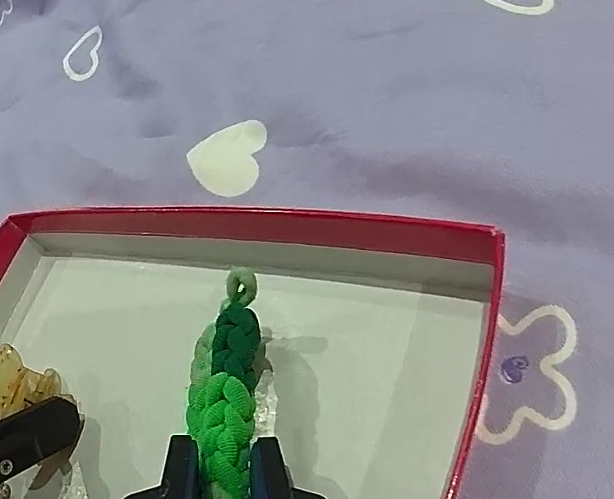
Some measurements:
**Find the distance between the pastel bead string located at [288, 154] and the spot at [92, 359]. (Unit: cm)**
not found

